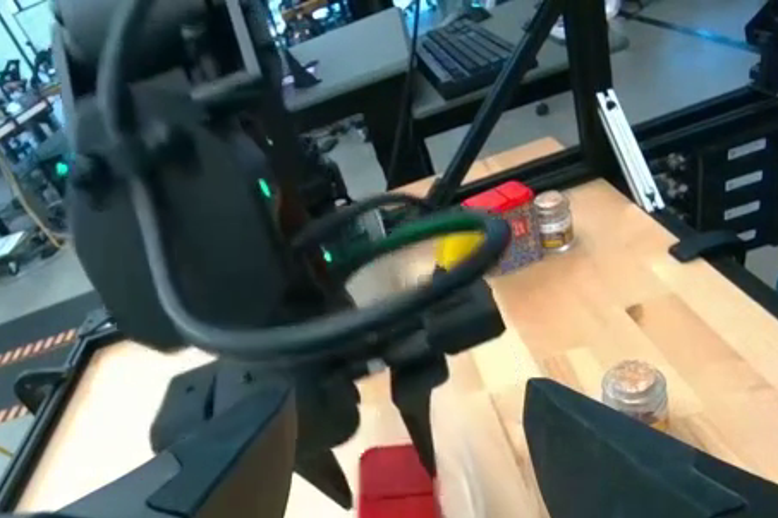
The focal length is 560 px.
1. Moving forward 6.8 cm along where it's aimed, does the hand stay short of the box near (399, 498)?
yes
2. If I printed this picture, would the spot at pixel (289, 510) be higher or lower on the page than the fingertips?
lower
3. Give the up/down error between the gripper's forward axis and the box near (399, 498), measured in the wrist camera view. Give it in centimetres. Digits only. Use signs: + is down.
15.3
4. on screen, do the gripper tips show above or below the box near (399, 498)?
above
